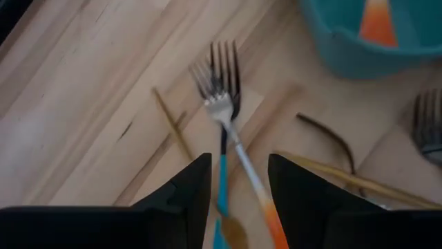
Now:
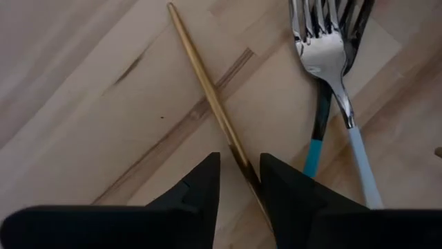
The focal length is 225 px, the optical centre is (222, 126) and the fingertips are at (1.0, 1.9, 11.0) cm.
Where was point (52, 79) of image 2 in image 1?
[90, 137]
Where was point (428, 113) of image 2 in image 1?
[281, 136]
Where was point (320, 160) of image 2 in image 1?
[226, 167]
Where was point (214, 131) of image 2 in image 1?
[175, 153]
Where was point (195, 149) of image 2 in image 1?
[164, 167]
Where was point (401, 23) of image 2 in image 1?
[262, 85]
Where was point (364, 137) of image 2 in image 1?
[249, 153]
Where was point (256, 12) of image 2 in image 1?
[187, 90]
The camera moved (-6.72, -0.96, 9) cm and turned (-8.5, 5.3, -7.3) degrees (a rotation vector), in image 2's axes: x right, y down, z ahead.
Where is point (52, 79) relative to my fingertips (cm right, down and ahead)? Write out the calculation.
Match in image 1: (90, 137)
Lens distortion: small
Corrected for the turn = (90, 137) rotated by (8.5, -5.3, 7.3) degrees = (61, 84)
Parallax in x = 61 − 52 = 9 px, too small to triangulate
Depth ≈ 11.7 cm
Right of the camera ≈ -9.0 cm
Down from the camera ≈ -2.5 cm
Offset = (right, down, depth) − fingertips = (-9.0, -2.5, 11.7) − (1.0, 1.9, 11.0) = (-10.0, -4.4, 0.7) cm
Is that point where the fingertips would close? no
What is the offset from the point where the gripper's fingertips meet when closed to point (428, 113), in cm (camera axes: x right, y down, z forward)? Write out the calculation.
Match in image 1: (281, 136)
Lens distortion: small
Corrected for the turn = (281, 136) rotated by (8.5, -5.3, 7.3) degrees = (260, 109)
Parallax in x = 260 − 428 = -168 px
Pixels from centre = 260 − 222 = 38 px
Depth = (focal length × move right − pixels from centre × move ahead) / parallax = (225 × (-6.72) − 38 × 9) / (-168) = (-1512 − 342) / (-168) = -1854 / (-168) = 11.0 cm
Right of the camera = (x − centre x) × depth / focal length = (428 − 222) × 11.0 / 225 = 10.1 cm
Down from the camera = (y − centre y) × depth / focal length = (113 − 126) × 11.0 / 225 = -0.6 cm
Offset = (right, down, depth) − fingertips = (10.1, -0.6, 11.0) − (1.0, 1.9, 11.0) = (9.1, -2.5, 0.0) cm
Is that point where the fingertips would close? no
